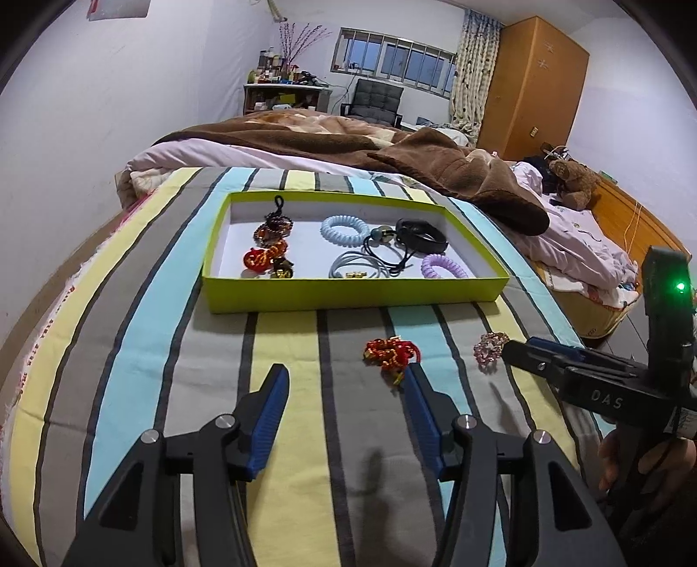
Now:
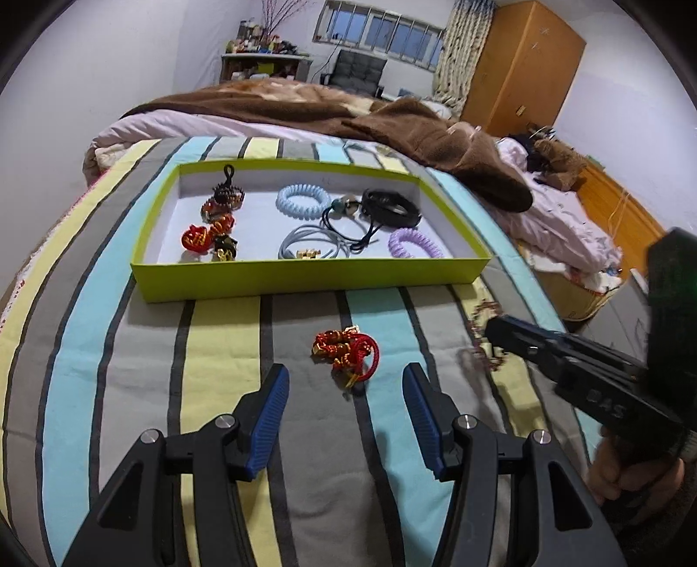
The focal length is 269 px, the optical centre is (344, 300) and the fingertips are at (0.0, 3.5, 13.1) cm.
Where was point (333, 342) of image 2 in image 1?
[382, 348]
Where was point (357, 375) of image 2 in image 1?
[403, 375]
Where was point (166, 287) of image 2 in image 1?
[233, 299]
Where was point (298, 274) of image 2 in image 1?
[347, 292]
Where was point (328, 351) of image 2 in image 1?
[377, 355]
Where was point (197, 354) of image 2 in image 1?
[262, 357]
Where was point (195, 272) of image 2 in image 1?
[259, 287]
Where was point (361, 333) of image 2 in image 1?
[404, 341]
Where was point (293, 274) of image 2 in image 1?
[344, 291]
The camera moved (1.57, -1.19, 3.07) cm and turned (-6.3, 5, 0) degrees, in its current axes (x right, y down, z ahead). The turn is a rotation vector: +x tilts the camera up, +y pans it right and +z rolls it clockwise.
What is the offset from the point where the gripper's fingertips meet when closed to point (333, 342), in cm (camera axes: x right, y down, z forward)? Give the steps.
Same point in image 1: (382, 348)
Lens distortion: small
With the camera's turn undone = (382, 348) rotated by (6.3, -5, 0) degrees = (358, 318)
Shift in x = 358 − 333 = 25 px
Pixels from centre = 358 − 344 = 14 px
Depth = (focal length × move right − pixels from centre × move ahead) / shift = (269 × 1.57 − 14 × 3.07) / 25 = (422.33 − 42.98) / 25 = 379.35 / 25 = 15.2 cm
Right of the camera = (x − centre x) × depth / focal length = (333 − 344) × 15.2 / 269 = -0.6 cm
Down from the camera = (y − centre y) × depth / focal length = (342 − 300) × 15.2 / 269 = 2.4 cm
Offset = (right, down, depth) − fingertips = (-0.6, 2.4, 15.2) − (0.0, 3.5, 13.1) = (-0.6, -1.1, 2.1) cm
Between the fingers? no
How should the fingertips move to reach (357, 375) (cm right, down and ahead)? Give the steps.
Same point in image 1: (403, 375)
Lens distortion: small
With the camera's turn undone = (403, 375) rotated by (6.3, -5, 0) degrees = (378, 343)
Shift in y = 343 − 375 = -32 px
Pixels from centre = 343 − 300 = 43 px
Depth = (focal length × move down − pixels from centre × move ahead) / shift = (269 × (-1.19) − 43 × 3.07) / (-32) = (-320.11 − 132.01) / (-32) = -452.12 / (-32) = 14.1 cm
Right of the camera ≈ 0.7 cm
Down from the camera ≈ 4.1 cm
Offset = (right, down, depth) − fingertips = (0.7, 4.1, 14.1) − (0.0, 3.5, 13.1) = (0.7, 0.6, 1.0) cm
Between the fingers? maybe
